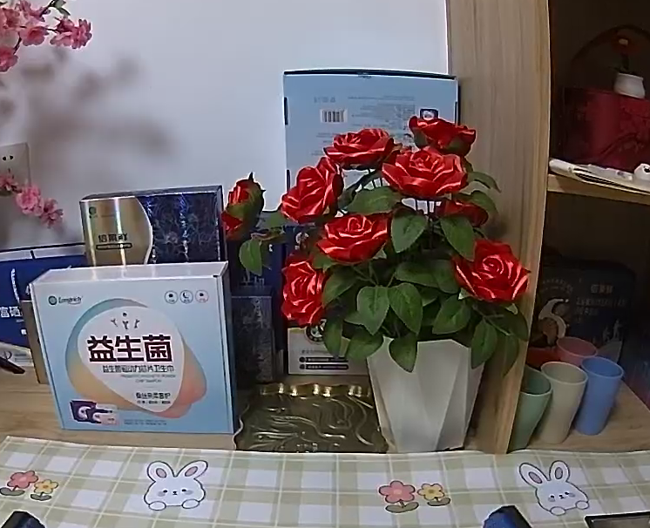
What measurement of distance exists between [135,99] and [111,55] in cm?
9.9

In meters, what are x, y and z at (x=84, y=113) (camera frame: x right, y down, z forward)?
(-0.426, -0.290, 0.887)

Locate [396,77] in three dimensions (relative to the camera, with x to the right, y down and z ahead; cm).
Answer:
(11.6, -29.4, 80.1)

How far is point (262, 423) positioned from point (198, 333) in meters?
0.177

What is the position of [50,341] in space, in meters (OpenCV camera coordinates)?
(-0.385, 0.100, 0.678)

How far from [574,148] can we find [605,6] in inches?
12.10

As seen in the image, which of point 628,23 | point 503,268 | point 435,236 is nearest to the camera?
point 503,268

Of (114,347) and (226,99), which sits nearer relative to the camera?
(114,347)

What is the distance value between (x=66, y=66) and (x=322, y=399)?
749 mm

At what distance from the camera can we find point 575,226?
0.920 meters

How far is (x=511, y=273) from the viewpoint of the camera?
0.522 m

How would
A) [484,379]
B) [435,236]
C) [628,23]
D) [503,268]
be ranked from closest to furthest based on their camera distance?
[503,268], [435,236], [484,379], [628,23]

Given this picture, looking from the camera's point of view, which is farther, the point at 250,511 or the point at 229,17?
the point at 229,17

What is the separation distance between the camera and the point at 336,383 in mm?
881

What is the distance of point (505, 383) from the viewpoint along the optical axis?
0.621 meters

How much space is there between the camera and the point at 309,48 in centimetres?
86.5

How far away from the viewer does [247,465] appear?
24.18 inches

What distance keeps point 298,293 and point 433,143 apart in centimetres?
22.6

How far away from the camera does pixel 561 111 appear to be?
802mm

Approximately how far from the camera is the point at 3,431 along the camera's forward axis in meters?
0.707

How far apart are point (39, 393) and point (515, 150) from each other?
840 mm

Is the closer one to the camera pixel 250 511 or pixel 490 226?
pixel 250 511

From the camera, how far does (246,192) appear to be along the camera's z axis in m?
0.644
